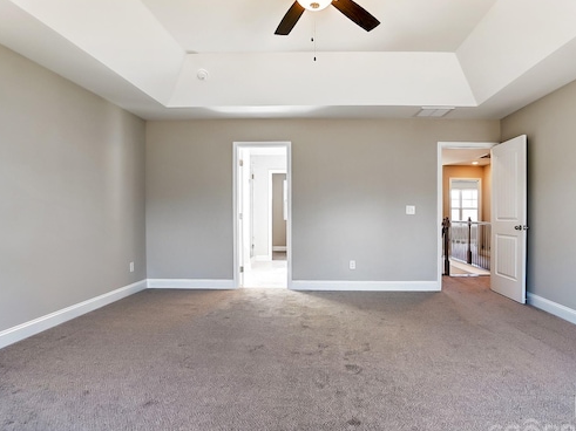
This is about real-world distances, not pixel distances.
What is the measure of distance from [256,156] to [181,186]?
3223 mm

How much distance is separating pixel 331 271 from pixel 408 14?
10.6ft

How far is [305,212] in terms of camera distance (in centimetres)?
454

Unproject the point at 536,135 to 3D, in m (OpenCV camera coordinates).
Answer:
(3.00, -0.97, 3.46)

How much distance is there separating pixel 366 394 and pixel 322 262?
269cm

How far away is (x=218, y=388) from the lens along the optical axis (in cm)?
203

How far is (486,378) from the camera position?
1951mm

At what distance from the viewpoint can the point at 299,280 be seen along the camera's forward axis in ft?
14.9

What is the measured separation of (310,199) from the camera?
4.52m

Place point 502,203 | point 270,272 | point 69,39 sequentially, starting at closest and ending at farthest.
point 69,39
point 502,203
point 270,272

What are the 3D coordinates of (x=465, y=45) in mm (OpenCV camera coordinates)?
(1937, -1856, 3202)

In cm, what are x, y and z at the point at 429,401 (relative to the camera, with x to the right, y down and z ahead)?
(84, 110, 176)

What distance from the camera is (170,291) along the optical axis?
4.65m

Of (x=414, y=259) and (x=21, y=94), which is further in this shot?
(x=414, y=259)

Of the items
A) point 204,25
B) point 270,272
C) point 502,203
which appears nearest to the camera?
point 204,25

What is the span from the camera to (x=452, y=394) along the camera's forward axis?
1.81 m

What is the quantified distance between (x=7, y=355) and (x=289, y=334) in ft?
7.15

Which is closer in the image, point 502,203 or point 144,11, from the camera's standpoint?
point 144,11

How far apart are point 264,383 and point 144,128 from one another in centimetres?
412

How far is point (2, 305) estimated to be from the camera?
2847mm

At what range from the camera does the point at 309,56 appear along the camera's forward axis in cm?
360

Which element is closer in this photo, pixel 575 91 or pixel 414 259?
pixel 575 91

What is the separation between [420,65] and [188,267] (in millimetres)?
4148
